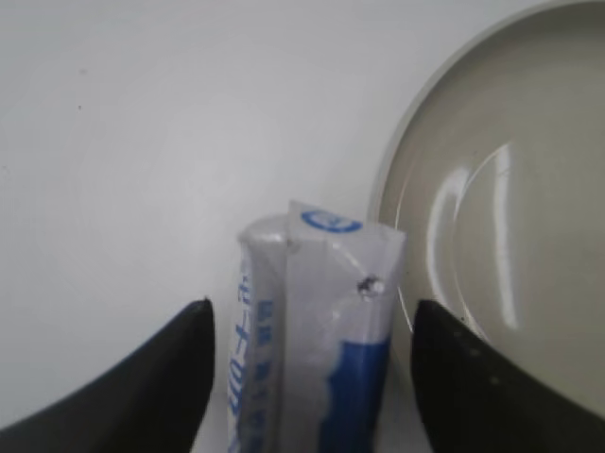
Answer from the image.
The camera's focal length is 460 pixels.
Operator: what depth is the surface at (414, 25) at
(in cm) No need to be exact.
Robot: 20 centimetres
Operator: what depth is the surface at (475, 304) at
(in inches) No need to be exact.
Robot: 7 inches
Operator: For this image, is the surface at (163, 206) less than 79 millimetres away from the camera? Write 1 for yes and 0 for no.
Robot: 0
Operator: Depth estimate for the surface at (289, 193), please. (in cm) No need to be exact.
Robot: 19 centimetres
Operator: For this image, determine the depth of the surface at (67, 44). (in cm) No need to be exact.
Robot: 18 centimetres
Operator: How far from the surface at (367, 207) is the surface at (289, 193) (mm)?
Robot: 32 millimetres
